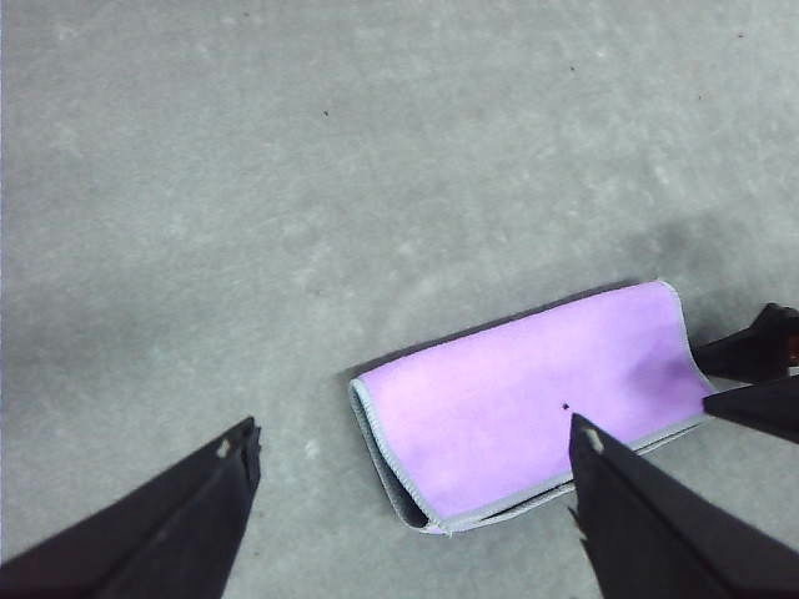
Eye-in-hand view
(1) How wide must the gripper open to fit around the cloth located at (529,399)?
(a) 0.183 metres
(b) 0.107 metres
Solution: b
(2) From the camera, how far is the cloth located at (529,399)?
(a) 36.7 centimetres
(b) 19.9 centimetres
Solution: a
